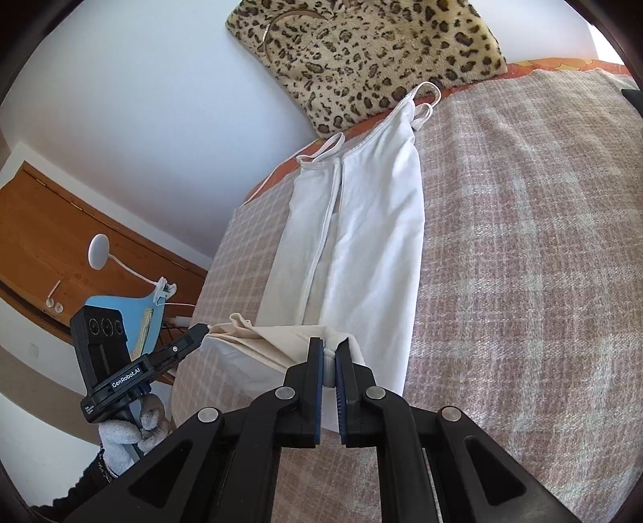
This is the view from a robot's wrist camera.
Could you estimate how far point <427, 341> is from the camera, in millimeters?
146 mm
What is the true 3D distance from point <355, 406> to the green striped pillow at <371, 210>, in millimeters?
no green striped pillow in this image
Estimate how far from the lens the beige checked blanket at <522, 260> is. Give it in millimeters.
117 mm
